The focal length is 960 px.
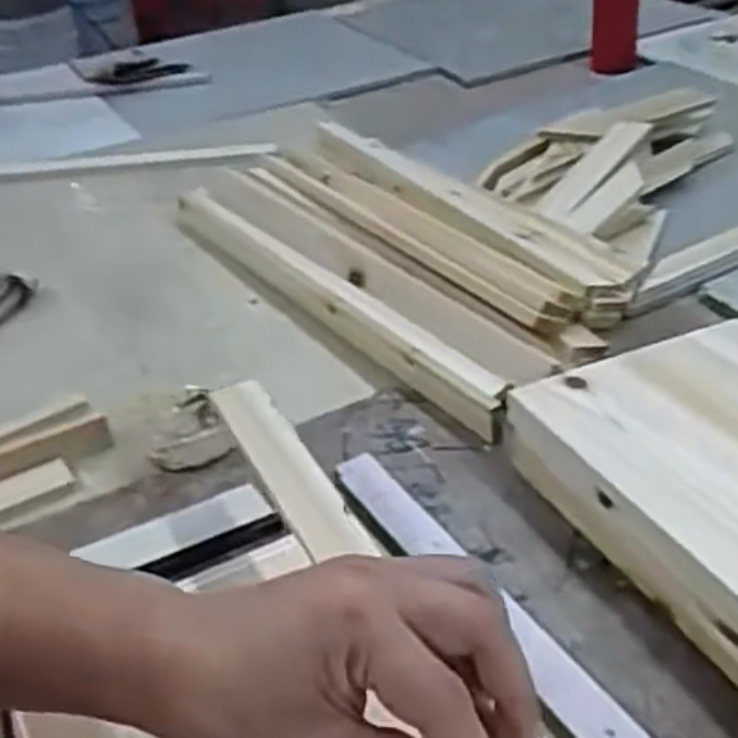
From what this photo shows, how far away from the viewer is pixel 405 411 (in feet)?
2.109

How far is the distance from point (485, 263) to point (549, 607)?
11.56 inches

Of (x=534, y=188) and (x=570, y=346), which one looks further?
(x=534, y=188)

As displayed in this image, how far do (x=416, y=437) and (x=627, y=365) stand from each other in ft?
0.462

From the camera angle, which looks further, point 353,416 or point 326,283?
point 326,283

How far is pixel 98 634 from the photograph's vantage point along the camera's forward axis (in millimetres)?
354

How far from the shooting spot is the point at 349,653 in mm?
330

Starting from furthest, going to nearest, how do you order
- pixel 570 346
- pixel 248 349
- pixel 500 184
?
pixel 500 184, pixel 248 349, pixel 570 346

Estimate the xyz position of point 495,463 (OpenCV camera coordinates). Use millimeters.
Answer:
(80, 59, 599)

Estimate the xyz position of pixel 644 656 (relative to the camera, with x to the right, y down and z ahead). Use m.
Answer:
(0.136, 0.142, 0.474)

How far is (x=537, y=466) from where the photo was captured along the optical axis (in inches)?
21.93

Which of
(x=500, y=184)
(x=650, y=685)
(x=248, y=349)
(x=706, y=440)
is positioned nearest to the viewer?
(x=650, y=685)

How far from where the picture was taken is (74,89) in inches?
51.94

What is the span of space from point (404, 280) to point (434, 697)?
43.7 cm

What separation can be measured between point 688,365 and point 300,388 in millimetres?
267

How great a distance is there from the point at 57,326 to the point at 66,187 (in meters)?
0.255

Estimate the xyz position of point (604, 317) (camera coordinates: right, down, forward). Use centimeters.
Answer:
(16.5, -3.6, 66.4)

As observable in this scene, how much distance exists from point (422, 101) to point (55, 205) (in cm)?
48.5

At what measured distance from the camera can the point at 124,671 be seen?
351mm

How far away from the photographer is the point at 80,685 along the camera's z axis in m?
0.355

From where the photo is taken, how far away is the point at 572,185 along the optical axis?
31.99 inches

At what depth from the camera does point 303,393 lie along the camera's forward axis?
68.4cm

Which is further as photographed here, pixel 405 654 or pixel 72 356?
pixel 72 356
